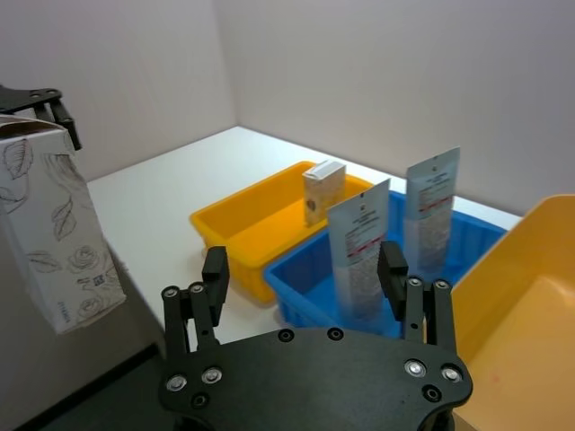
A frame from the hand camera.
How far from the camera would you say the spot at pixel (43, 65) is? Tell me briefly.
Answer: Looks like 73.6 centimeters.
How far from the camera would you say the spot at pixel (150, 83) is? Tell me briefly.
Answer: Looks like 88.0 centimeters.
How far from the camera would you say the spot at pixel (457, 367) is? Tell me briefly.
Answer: Looks like 10.9 centimeters.
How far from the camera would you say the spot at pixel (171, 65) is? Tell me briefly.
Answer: Looks like 89.2 centimeters.
